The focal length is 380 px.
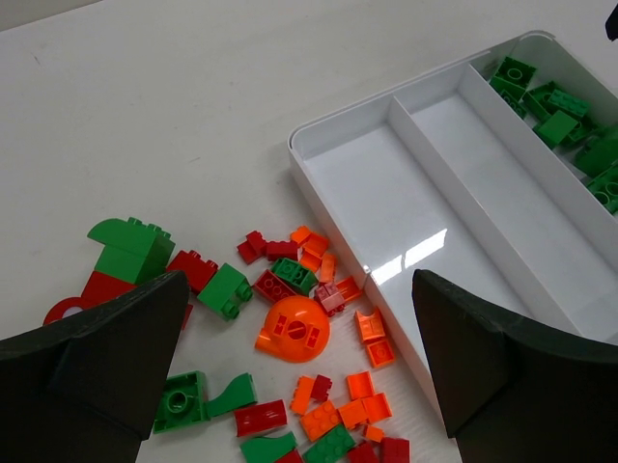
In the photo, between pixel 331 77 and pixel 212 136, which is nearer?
pixel 212 136

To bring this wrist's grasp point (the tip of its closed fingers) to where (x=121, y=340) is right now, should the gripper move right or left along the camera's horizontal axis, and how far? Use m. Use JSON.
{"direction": "left", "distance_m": 0.045}

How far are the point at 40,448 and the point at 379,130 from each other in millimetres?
328

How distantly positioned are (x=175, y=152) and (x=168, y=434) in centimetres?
23.3

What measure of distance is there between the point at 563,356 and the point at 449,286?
0.188 ft

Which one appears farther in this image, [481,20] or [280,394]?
[481,20]

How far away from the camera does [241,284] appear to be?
0.264m

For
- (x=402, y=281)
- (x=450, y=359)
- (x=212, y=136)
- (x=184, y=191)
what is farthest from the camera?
(x=212, y=136)

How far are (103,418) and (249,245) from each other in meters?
0.210

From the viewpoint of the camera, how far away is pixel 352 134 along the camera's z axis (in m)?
0.340

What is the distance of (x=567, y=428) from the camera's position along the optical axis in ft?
0.205

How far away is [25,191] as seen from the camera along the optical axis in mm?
330

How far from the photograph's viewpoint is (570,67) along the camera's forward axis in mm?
334

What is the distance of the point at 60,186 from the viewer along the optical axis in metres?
0.332

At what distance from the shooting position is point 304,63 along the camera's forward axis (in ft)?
1.295

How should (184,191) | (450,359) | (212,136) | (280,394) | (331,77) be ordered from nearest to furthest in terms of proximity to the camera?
1. (450,359)
2. (280,394)
3. (184,191)
4. (212,136)
5. (331,77)

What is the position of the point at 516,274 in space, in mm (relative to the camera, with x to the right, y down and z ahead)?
(150, 28, 276)

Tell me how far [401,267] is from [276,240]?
0.101m

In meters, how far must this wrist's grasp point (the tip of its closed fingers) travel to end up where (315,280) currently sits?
0.138

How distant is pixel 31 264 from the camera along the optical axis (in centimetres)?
30.1

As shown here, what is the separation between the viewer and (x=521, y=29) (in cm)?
41.5

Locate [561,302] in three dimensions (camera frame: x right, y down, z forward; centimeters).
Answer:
(18.7, 4.9, 28.0)

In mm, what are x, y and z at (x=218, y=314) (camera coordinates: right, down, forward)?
(-65, 55, 264)

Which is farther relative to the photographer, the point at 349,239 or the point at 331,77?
the point at 331,77

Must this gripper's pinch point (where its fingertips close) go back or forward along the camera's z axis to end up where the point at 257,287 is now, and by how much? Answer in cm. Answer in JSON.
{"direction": "forward", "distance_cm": 12.6}

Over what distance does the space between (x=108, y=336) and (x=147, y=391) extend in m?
0.031

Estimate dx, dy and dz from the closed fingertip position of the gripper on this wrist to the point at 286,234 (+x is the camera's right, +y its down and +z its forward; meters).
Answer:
(-0.015, -0.018, 0.161)
